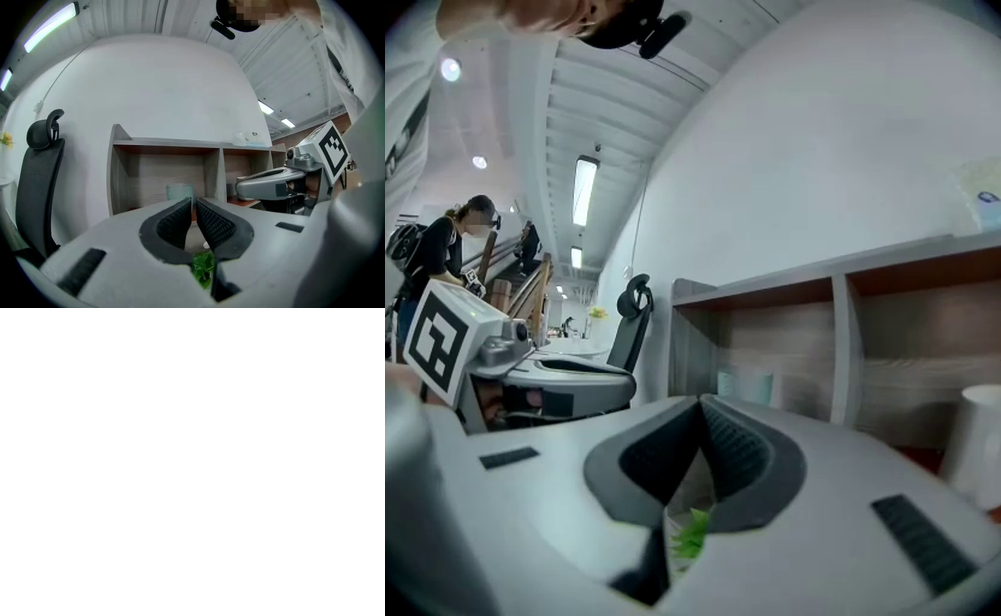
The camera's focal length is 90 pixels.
Tell me if point (193, 107) is beyond 14 inches from the camera.
yes
Depth to the cup @ (180, 192), please.
About 8.1 inches from the camera.
Estimate how far from the lens point (246, 93) is.
About 26.1 inches from the camera.
Please determine how far apart point (208, 177) and the cup @ (180, 192) are.
Around 6.2 inches.
Estimate the distance between the camera and point (130, 168).
11.5 inches or so.
Compute the depth of point (208, 177) in camera coordinates.
The depth is 13.2 inches.
40 inches — is point (207, 142) closer than that to the camera?
yes
Which is more close to camera, point (164, 195) or point (156, 84)?
Point (164, 195) is closer.
